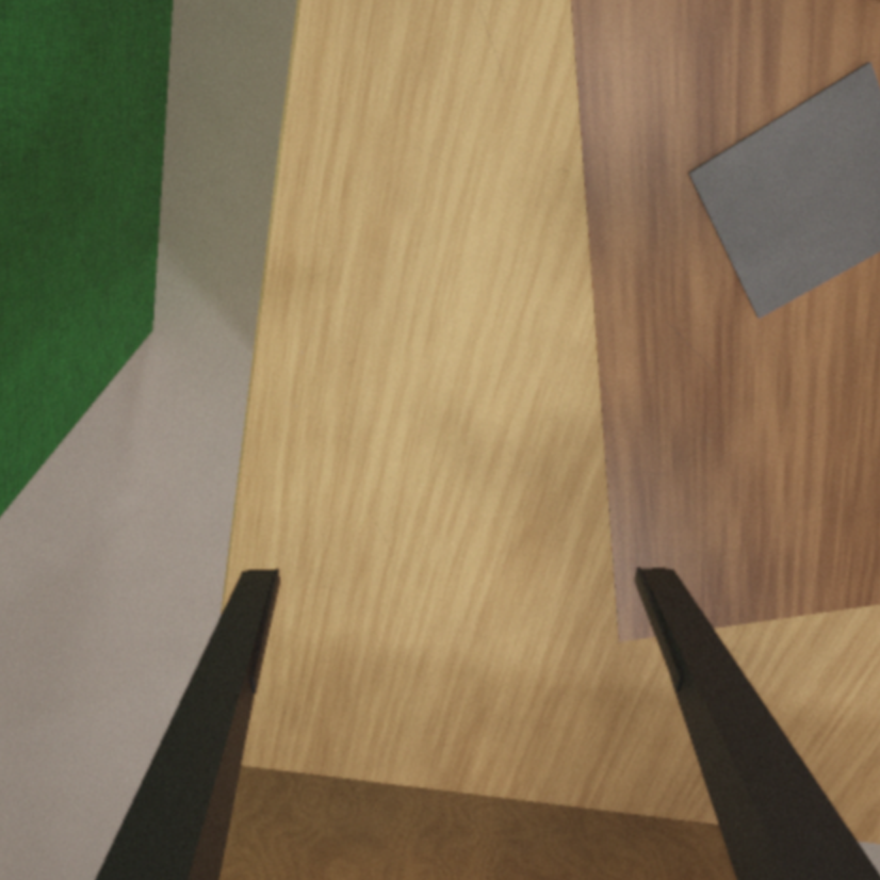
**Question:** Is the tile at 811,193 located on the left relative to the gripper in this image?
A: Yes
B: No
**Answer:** B: No

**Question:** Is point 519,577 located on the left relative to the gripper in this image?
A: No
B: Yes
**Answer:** A: No

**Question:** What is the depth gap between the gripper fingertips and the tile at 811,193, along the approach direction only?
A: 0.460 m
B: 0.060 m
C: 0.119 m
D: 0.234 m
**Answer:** D: 0.234 m

